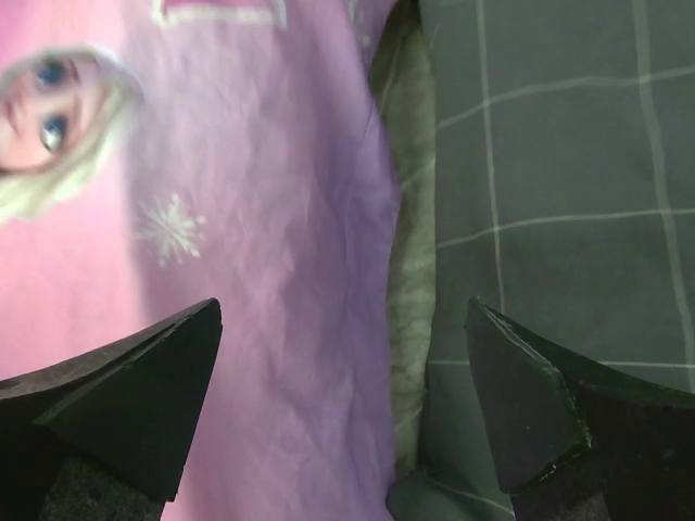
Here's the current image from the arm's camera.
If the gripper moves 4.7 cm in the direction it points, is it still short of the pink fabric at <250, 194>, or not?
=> yes
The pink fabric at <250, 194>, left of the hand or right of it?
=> left
